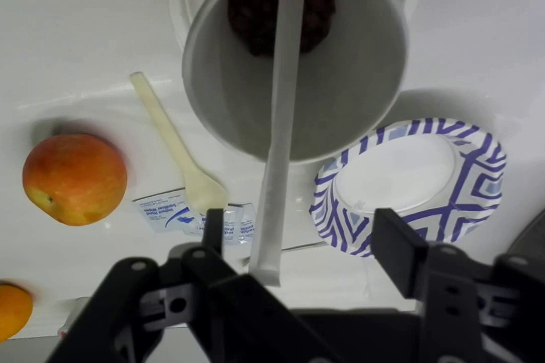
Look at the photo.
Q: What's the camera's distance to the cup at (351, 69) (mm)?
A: roughly 185 mm
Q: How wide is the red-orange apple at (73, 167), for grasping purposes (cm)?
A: roughly 7.4 cm
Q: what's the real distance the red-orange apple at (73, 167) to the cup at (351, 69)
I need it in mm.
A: roughly 198 mm
